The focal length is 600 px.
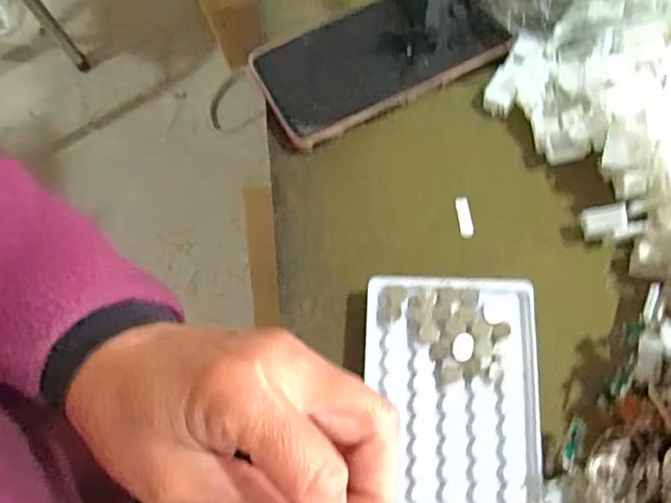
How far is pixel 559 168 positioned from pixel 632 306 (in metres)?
0.099

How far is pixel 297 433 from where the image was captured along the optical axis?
204 millimetres

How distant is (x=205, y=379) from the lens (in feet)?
0.672

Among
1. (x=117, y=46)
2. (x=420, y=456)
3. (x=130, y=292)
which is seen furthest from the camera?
(x=117, y=46)

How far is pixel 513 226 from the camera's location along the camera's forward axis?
14.62 inches

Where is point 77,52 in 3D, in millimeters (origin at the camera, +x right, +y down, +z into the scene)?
(-542, -417, 1393)

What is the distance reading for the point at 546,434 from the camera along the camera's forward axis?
1.045 ft

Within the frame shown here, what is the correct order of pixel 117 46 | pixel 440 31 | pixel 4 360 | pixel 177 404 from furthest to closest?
pixel 117 46 → pixel 440 31 → pixel 4 360 → pixel 177 404

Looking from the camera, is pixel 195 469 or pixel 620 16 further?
pixel 620 16

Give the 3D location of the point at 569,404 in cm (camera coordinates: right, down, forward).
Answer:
(13.3, 8.7, 32.2)

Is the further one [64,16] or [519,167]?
[64,16]

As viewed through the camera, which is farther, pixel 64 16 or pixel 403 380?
pixel 64 16

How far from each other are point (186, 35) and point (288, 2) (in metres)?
0.946

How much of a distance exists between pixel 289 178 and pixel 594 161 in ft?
0.633

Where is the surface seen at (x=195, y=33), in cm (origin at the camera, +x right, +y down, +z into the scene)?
(-27.9, -43.9, 131.5)

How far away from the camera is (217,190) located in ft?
4.273

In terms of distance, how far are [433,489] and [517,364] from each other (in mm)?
82

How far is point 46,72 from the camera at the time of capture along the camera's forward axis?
4.553 feet

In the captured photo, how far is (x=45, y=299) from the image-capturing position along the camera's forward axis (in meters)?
0.245

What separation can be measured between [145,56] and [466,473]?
4.172ft

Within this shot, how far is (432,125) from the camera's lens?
40.2cm

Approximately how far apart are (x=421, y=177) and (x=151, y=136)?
1.042 metres

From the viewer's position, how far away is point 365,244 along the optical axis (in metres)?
0.376
